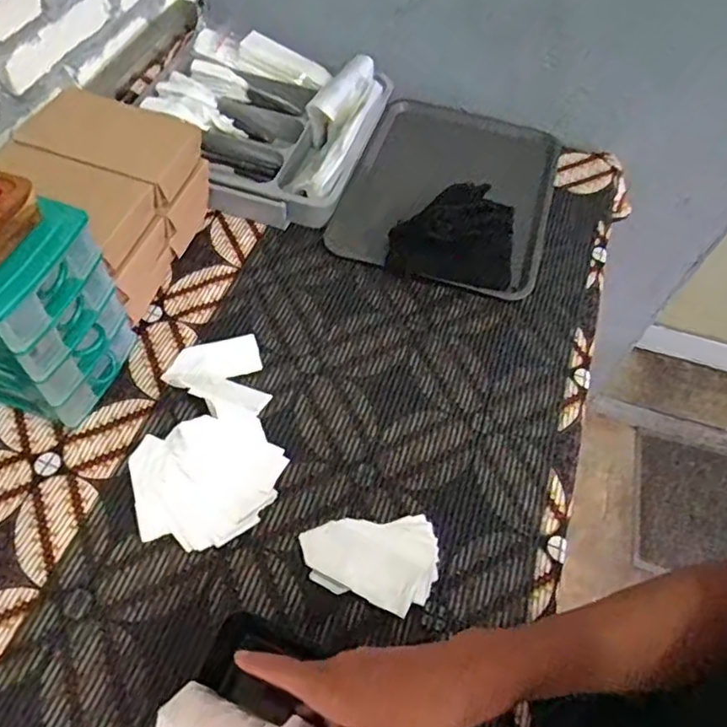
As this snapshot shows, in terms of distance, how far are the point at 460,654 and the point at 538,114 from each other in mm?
1081

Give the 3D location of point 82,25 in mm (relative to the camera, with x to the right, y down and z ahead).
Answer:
(-380, -456, 787)

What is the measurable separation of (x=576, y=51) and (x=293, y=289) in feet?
1.998

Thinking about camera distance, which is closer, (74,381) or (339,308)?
(74,381)

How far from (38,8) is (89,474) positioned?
0.567 m

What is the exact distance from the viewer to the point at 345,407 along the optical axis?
684 millimetres

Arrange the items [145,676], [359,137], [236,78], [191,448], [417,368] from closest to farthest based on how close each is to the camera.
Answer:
[145,676] → [191,448] → [417,368] → [359,137] → [236,78]

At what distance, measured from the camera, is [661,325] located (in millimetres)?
1648

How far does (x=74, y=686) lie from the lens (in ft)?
1.714

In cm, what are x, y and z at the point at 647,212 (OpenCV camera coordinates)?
(53.9, -28.6, 112.4)

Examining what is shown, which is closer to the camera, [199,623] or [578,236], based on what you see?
[199,623]

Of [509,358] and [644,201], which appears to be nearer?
[509,358]

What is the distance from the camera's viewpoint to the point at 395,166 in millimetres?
1042

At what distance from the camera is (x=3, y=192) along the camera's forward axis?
501 millimetres

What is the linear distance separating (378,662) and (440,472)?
27.1 centimetres

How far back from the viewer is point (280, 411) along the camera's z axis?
2.228 ft

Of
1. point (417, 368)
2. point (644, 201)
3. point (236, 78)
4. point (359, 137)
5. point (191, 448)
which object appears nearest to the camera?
point (191, 448)

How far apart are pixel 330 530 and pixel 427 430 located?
0.176m

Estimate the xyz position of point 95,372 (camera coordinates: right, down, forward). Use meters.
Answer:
(-0.294, 0.009, 0.651)

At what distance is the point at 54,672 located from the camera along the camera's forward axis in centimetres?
52.8

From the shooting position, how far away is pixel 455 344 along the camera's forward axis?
749 millimetres

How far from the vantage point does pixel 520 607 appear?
579 millimetres

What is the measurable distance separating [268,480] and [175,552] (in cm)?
11.2
